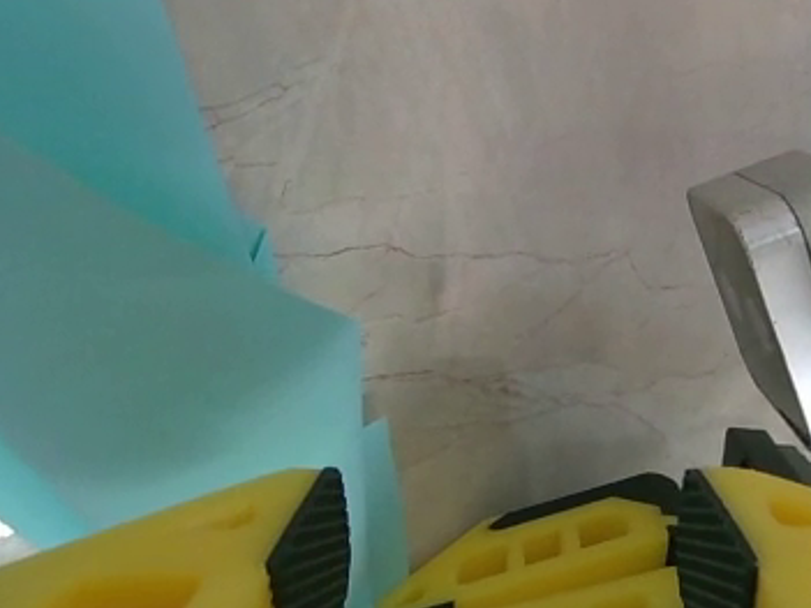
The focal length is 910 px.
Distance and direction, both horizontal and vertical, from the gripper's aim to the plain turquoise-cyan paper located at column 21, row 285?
Approximately 6.3 cm left and 0.9 cm up.

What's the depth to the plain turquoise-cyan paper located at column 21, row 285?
Approximately 11.6 cm.

